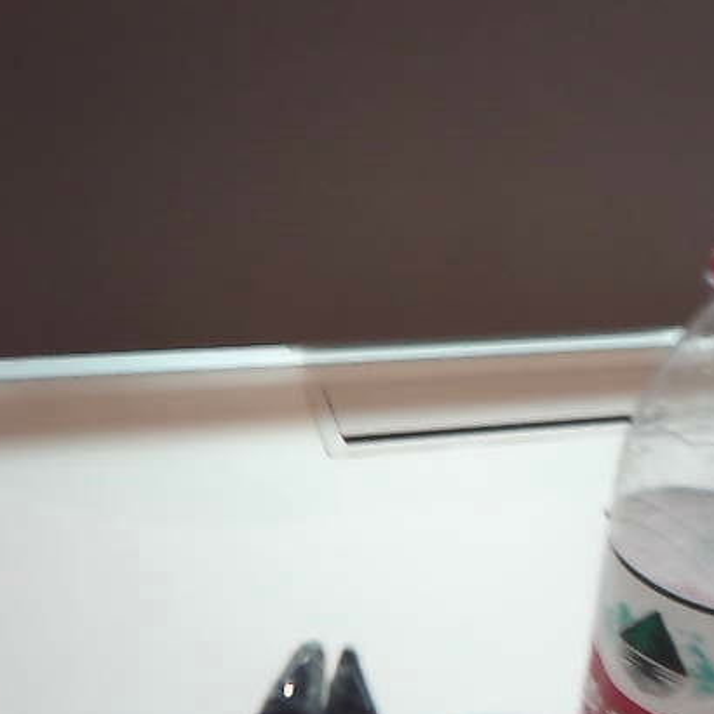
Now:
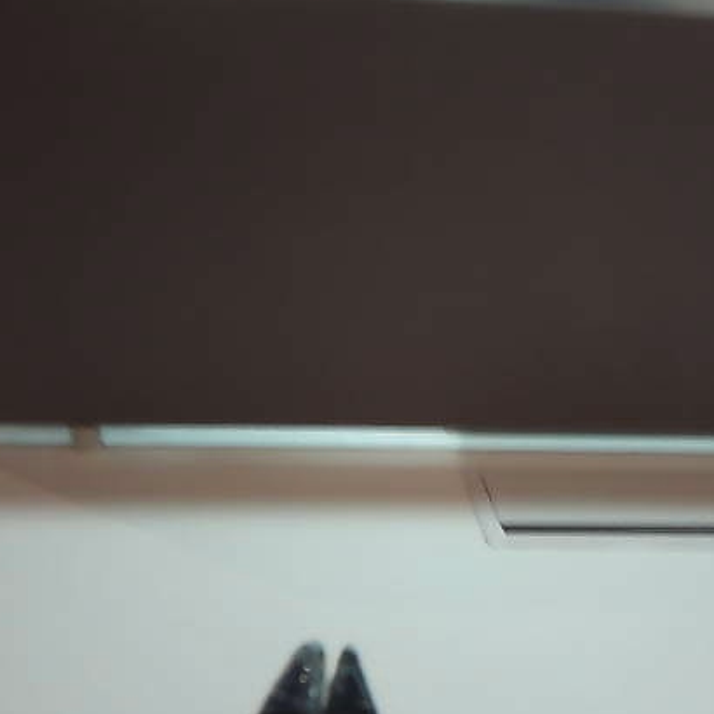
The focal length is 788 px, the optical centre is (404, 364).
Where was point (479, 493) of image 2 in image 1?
[322, 408]
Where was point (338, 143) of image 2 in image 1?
[144, 43]
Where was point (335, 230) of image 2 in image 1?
[149, 140]
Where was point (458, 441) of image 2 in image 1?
[301, 357]
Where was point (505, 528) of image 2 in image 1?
[347, 440]
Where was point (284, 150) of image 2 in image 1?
[83, 50]
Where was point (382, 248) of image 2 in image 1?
[203, 158]
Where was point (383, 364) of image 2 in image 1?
[216, 283]
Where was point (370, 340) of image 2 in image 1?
[198, 258]
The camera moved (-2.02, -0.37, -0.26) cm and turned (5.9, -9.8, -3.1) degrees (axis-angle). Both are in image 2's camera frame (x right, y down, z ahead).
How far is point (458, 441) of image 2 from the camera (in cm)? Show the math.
In image 1: (301, 357)
Lens distortion: small
With the camera's turn undone = (301, 357) rotated by (-5.9, 9.8, 3.1) degrees = (435, 436)
Disparity in x = 435 - 458 = -23 px
Pixels from centre = 435 - 404 = 31 px
Depth = (focal length * move right - pixels from centre * move ahead) / disparity = (788 * (-2.02) - 31 * (-0.26)) / (-23) = (-1591.76 - (-8.06)) / (-23) = -1583.7 / (-23) = 68.9 cm
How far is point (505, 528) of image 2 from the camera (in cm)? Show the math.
In image 1: (347, 440)
Lens distortion: small
With the camera's turn undone = (347, 440) rotated by (-5.9, 9.8, 3.1) degrees = (476, 524)
Disparity in x = 476 - 505 = -29 px
Pixels from centre = 476 - 404 = 72 px
Depth = (focal length * move right - pixels from centre * move ahead) / disparity = (788 * (-2.02) - 72 * (-0.26)) / (-29) = (-1591.76 - (-18.72)) / (-29) = -1573.04 / (-29) = 54.2 cm
